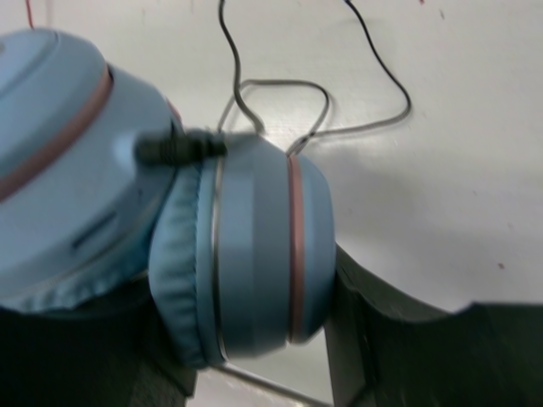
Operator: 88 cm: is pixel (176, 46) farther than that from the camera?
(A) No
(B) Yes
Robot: (A) No
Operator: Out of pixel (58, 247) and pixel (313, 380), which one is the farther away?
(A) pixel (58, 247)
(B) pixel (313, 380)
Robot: (B) pixel (313, 380)
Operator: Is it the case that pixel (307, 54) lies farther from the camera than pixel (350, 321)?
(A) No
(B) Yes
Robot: (B) Yes
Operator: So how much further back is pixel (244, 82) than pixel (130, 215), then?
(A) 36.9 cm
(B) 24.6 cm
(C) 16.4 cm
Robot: (B) 24.6 cm
